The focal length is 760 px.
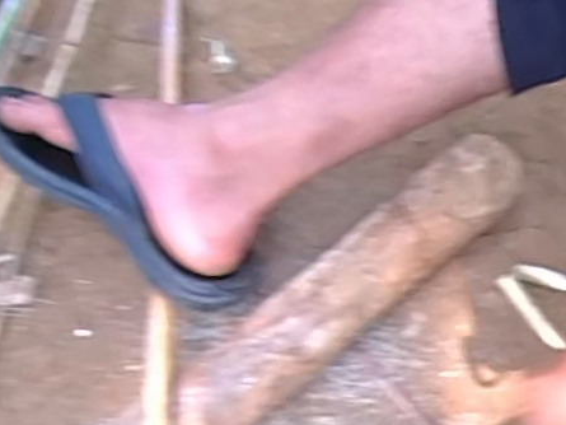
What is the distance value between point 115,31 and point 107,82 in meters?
0.08

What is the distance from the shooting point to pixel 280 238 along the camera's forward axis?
662mm

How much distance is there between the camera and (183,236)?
553mm

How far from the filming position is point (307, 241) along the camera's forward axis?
65.9cm

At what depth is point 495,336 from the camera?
0.60 m

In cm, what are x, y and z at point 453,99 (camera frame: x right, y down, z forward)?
(11.7, -7.8, 52.0)

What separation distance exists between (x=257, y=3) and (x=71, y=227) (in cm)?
35.4

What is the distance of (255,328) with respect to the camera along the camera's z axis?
54.9 cm

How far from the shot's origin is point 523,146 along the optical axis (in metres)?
0.70

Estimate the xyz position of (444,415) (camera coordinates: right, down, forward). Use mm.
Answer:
(120, 151, 562)

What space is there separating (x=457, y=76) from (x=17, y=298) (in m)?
0.40

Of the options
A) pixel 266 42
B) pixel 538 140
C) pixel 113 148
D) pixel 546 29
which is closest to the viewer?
pixel 546 29

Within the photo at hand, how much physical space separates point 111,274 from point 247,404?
0.20 meters

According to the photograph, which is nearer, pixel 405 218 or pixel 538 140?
pixel 405 218

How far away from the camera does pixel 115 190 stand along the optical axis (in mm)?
575

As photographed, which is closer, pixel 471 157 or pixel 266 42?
pixel 471 157

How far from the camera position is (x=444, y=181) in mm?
610

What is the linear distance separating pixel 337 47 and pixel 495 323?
25.7 centimetres

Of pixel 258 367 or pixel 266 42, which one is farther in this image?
pixel 266 42

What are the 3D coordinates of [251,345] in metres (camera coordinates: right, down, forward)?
(-0.022, 0.094, 0.540)

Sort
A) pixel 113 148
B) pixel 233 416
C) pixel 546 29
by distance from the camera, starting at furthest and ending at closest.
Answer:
pixel 113 148
pixel 233 416
pixel 546 29

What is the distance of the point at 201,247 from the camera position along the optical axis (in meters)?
0.56

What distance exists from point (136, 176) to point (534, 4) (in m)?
0.30
